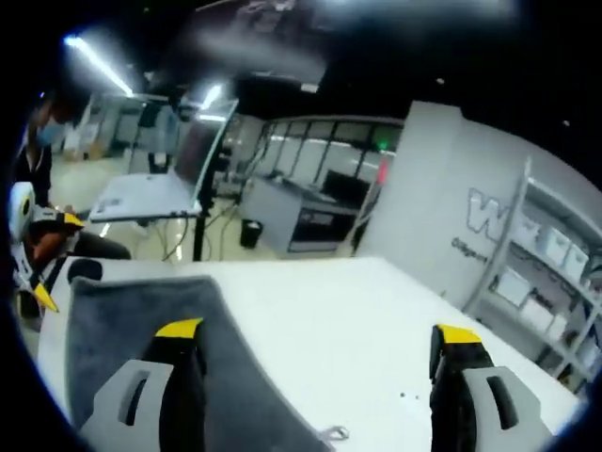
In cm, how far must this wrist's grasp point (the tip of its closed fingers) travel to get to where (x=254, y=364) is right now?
20.1

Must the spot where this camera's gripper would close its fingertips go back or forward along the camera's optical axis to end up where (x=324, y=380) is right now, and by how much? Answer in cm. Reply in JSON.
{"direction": "forward", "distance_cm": 12.3}

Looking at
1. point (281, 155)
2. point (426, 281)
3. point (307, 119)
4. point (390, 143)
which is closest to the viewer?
point (426, 281)

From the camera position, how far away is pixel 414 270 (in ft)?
7.584

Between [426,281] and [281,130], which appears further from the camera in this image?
[281,130]

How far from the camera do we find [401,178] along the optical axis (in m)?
2.335

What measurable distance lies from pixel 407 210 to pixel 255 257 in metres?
1.902

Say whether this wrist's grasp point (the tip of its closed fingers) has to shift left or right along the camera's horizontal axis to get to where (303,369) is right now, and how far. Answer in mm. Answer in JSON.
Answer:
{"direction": "left", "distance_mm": 28}

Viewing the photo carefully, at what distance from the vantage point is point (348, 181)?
3301 millimetres

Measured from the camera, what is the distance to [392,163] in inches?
95.00

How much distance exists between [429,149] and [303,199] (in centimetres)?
171.6

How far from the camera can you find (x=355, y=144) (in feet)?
11.728

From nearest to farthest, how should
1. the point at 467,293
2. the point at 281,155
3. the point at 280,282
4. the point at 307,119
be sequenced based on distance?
the point at 280,282, the point at 467,293, the point at 307,119, the point at 281,155

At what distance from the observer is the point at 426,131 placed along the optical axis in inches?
80.21

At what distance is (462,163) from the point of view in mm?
1847

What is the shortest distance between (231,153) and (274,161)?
5.316ft

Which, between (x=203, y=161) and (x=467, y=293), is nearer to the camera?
(x=203, y=161)

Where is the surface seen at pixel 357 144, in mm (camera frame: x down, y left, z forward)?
(-1770, -850, 3527)

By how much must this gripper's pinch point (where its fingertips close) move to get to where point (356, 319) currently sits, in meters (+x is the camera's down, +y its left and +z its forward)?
(0.142, -0.090, 0.306)

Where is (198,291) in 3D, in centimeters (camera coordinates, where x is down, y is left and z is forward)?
(10.9, 22.6, 33.4)

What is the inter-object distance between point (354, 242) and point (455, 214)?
143.7 centimetres

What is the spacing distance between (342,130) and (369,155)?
959 millimetres

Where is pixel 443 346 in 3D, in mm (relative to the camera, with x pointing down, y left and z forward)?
(59, -70, 78)

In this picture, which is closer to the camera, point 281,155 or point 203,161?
point 203,161

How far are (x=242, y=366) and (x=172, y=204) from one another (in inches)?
13.75

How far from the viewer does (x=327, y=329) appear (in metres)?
0.374

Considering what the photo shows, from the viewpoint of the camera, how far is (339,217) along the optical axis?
248.1 cm
